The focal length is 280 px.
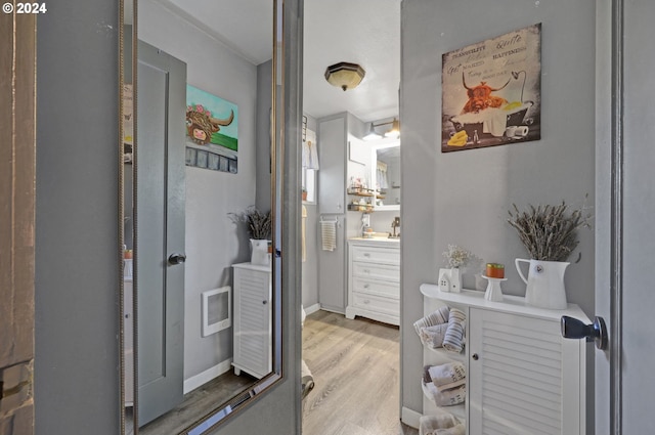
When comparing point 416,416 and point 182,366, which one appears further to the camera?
point 416,416

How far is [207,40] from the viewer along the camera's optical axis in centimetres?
70

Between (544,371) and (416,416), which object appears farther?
(416,416)

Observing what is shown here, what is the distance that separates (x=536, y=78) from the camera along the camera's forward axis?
1396mm

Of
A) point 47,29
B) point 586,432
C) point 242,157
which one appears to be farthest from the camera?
point 586,432

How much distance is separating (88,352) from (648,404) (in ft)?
2.98

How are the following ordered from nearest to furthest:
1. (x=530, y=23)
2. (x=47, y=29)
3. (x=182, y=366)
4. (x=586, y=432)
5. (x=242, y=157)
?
(x=47, y=29) < (x=182, y=366) < (x=242, y=157) < (x=586, y=432) < (x=530, y=23)

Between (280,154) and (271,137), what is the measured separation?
6cm

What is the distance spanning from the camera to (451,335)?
1339 millimetres

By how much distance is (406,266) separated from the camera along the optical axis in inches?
68.2

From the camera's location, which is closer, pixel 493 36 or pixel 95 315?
pixel 95 315

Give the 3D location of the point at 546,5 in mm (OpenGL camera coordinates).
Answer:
(1073, 1040, -1373)

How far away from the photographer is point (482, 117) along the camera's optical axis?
1521 millimetres

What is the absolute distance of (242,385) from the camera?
2.49ft

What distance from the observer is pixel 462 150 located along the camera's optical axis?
5.18 feet

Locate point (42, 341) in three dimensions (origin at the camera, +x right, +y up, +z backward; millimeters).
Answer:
(-401, -174, -394)

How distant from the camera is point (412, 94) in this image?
1728mm

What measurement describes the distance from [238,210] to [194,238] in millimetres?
159

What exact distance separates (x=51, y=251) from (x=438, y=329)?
1.50 m

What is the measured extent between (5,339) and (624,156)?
3.18ft

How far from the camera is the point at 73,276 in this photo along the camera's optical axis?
425 millimetres

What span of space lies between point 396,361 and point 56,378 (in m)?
2.45

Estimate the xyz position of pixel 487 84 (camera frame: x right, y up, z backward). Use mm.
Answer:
(868, 721, -1515)
